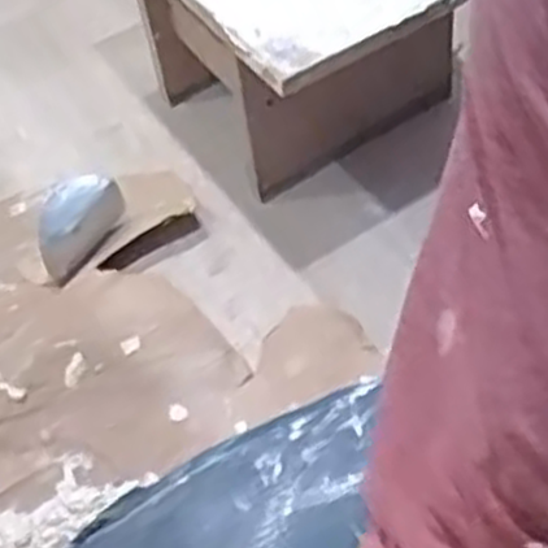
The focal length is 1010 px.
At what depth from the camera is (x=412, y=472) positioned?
0.381m

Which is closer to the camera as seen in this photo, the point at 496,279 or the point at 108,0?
the point at 496,279

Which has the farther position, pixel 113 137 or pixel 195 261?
pixel 113 137

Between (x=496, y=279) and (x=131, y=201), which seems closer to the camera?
(x=496, y=279)

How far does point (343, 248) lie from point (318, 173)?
0.108 m

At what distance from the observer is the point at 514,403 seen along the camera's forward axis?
12.64 inches

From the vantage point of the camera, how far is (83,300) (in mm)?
962

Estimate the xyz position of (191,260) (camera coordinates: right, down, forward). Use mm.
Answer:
(-83, -14, 1023)

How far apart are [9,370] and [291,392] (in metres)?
0.259

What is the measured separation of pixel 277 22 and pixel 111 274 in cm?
29.1

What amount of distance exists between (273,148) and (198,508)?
52.5 cm

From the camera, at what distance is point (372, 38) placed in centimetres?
80.8

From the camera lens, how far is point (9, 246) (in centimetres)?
105.3

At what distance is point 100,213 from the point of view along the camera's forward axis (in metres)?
0.995

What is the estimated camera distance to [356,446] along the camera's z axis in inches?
21.47

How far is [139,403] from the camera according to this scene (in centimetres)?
90.9

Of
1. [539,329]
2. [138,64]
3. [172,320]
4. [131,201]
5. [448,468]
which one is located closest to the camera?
[539,329]

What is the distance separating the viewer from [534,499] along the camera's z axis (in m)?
0.334

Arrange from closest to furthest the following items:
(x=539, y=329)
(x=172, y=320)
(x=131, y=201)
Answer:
(x=539, y=329) → (x=172, y=320) → (x=131, y=201)

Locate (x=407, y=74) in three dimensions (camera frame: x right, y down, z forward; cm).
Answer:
(14.0, -21.0, 105.0)

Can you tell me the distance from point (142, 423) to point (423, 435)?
1.829 feet

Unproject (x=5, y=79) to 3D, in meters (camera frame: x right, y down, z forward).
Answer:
(-0.330, -0.240, 1.257)

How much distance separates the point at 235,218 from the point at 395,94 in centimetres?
21.6
